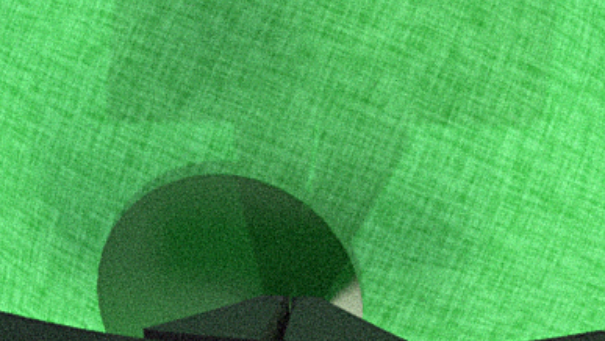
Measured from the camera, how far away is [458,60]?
0.15 meters

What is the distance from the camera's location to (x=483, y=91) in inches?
5.77

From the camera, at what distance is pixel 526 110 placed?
146 millimetres

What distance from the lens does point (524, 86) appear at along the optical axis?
14.6cm

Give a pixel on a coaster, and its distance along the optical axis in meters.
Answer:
(218, 254), 0.151 meters

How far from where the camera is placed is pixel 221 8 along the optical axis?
5.83 inches

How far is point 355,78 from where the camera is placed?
14.8cm

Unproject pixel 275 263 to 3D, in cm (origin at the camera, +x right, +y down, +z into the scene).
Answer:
(-0.9, 3.2, 15.0)

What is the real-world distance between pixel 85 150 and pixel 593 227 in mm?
197

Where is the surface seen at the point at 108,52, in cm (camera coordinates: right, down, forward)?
(-7.2, -4.2, 15.1)

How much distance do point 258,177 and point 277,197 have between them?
1.0 cm

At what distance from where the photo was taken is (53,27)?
15.1 centimetres

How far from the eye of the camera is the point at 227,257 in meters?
0.15
